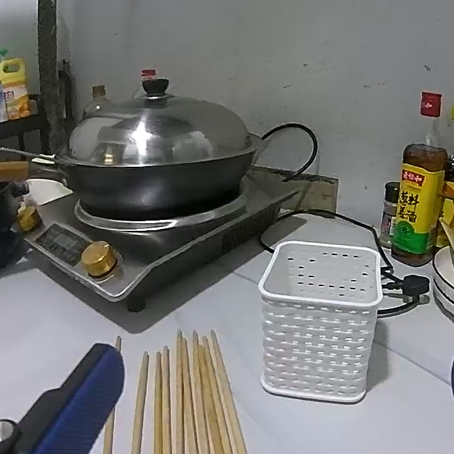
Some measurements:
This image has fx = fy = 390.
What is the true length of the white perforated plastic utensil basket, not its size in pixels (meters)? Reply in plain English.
It's 0.152 m long.

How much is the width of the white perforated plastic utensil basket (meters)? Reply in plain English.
I'd put it at 0.090 m.

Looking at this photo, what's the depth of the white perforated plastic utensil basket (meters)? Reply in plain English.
Depth: 0.320 m.

